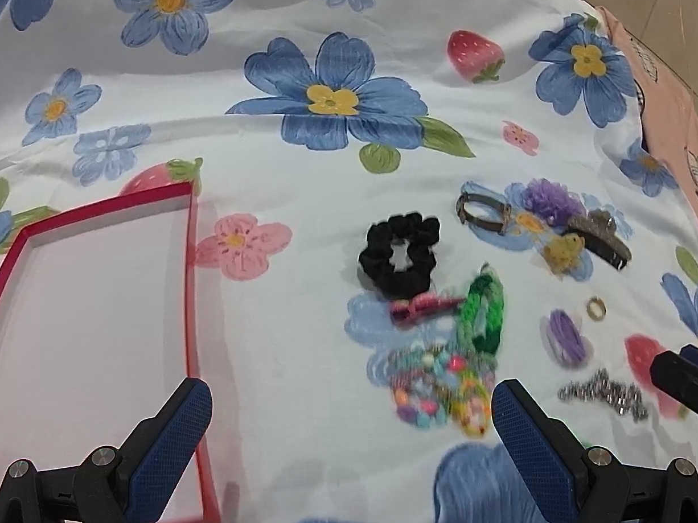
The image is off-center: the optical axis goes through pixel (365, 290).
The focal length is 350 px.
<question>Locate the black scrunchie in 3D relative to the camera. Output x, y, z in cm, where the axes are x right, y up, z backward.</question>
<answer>(3.3, -0.1, -24.9)</answer>
